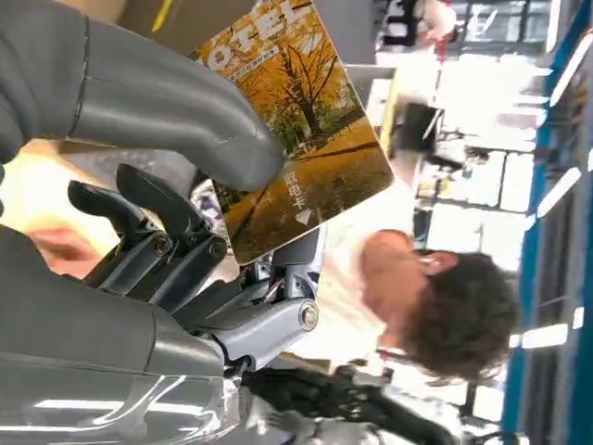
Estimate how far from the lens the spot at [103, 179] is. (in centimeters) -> 51.0
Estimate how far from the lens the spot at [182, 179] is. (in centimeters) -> 66.2
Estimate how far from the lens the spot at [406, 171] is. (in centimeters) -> 310.4
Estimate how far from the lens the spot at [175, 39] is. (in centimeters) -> 39.2
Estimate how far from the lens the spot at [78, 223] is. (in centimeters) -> 50.7
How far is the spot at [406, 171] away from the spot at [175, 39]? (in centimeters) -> 288.2
